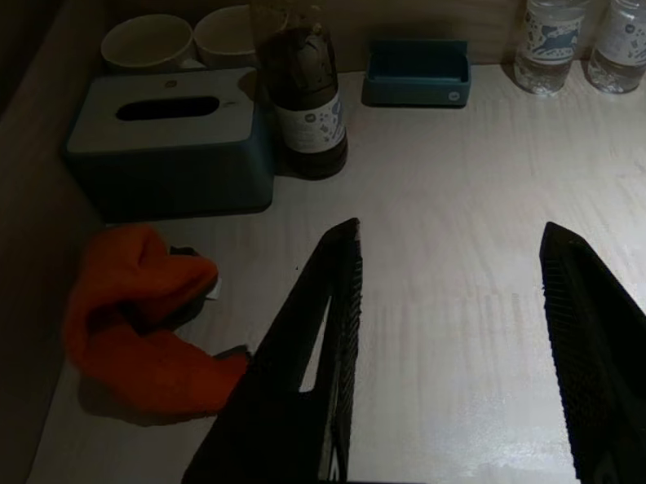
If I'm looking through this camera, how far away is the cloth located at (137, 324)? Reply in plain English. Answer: It's 43.1 cm away.
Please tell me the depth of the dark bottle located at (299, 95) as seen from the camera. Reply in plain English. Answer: Roughly 46.7 cm from the viewpoint.
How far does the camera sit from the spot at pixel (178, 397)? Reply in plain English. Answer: I'd say 40.6 cm.
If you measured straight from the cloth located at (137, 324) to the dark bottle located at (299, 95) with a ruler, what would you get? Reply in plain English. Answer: About 22.9 cm, straight-line.
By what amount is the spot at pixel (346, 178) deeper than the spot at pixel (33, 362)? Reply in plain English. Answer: Looks like 12.5 cm.
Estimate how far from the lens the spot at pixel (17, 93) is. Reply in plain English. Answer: 43.6 cm, roughly.
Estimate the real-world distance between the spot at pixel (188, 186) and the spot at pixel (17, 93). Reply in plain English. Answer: Roughly 14.0 cm in a straight line.
